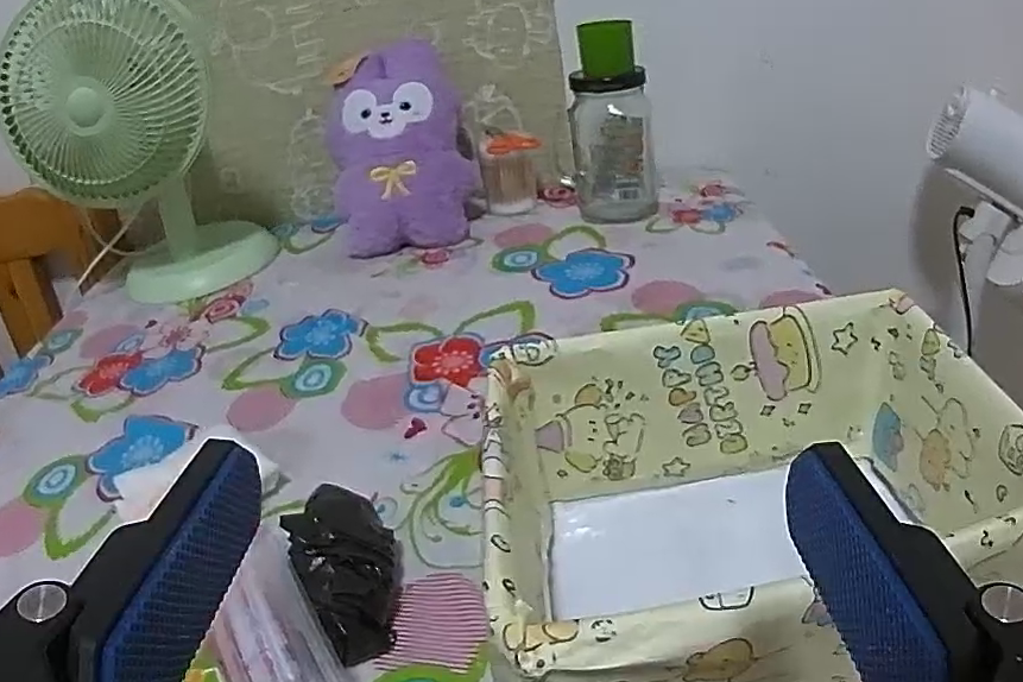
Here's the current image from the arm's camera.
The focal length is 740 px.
**Question:** If objects in the photo were listed from top to bottom, which of the green lid or the purple plush toy would come later?
**Answer:** The purple plush toy

**Question:** In the image, which direction should the green lid be nudged to increase its distance from the green desk fan, left or right?
**Answer:** Right

**Question:** To make the green lid's bounding box enclose the green desk fan as well, do you extend it on the right or left side?
**Answer:** Left

